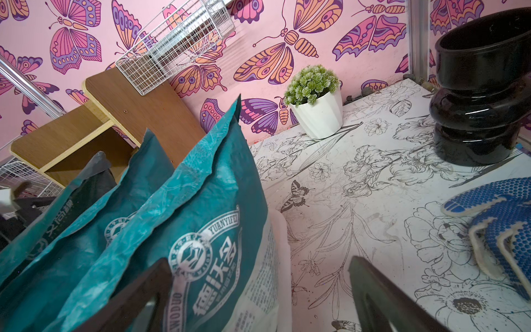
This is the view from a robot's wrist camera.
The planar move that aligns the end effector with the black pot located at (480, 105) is 0.295 metres right and 0.040 metres up.
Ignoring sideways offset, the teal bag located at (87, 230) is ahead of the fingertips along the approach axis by 0.050 metres.
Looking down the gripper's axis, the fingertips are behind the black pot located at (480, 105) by 0.197 metres.
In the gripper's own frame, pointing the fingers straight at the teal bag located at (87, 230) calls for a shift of 0.144 metres left and 0.027 metres down.
